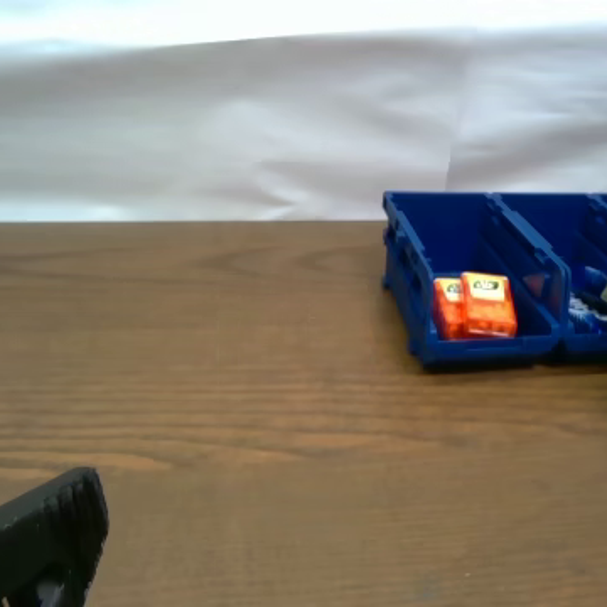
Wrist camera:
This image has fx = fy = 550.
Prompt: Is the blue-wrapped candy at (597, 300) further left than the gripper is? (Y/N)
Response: N

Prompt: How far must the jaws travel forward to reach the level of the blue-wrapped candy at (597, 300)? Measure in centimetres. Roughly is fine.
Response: around 35 cm

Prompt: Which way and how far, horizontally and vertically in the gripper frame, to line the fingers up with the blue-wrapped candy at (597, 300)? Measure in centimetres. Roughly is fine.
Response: 18 cm to the right, 13 cm down

